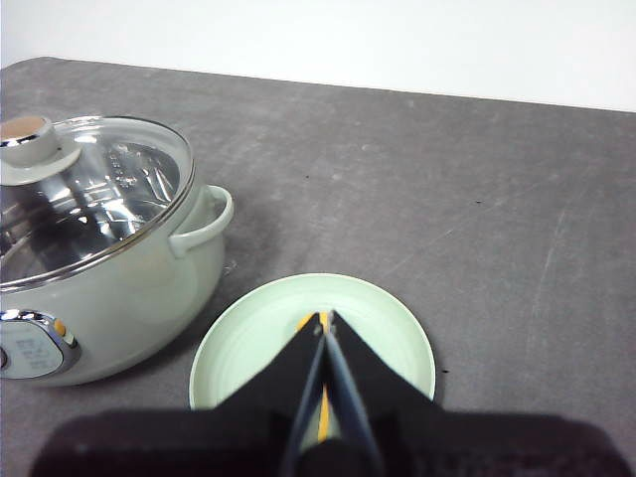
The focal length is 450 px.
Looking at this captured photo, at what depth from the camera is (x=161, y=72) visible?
90.0 cm

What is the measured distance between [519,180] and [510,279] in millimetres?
178

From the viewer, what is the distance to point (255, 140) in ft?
2.24

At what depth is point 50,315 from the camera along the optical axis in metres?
0.31

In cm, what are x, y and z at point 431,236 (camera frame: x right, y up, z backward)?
(12.0, 0.2, -50.9)

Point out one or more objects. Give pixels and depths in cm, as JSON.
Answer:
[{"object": "plate", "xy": [258, 338], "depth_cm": 41.2}, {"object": "steamer", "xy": [119, 289], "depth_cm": 32.8}]

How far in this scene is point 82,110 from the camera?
0.78 m

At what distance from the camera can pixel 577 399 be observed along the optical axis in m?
0.36

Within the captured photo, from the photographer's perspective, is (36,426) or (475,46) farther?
(475,46)

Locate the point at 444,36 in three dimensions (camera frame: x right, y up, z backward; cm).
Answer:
(18.5, 31.4, -70.3)

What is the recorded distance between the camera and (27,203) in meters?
0.43

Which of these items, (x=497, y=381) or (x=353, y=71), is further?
(x=353, y=71)

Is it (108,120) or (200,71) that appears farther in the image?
(200,71)

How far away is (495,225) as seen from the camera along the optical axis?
516 millimetres

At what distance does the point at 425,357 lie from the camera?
1.221 feet

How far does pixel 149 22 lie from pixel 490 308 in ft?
2.65

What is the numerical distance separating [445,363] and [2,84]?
3.247ft

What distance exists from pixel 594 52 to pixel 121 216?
67.4 centimetres
